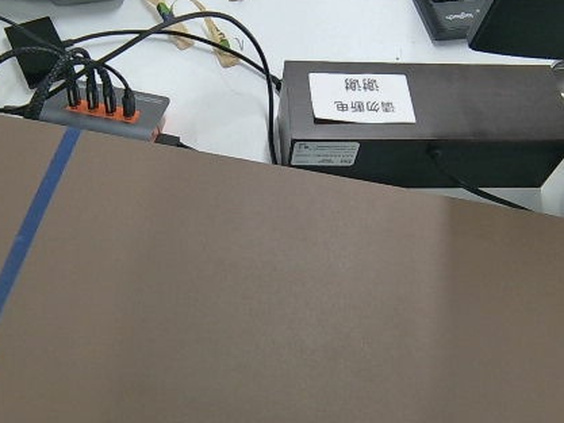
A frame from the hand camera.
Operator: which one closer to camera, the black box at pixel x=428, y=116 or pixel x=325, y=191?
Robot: pixel x=325, y=191
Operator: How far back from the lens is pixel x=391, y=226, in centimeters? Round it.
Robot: 39 centimetres
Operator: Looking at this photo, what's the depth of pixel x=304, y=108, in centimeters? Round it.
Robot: 48 centimetres
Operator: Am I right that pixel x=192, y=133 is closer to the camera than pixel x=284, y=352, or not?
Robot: no
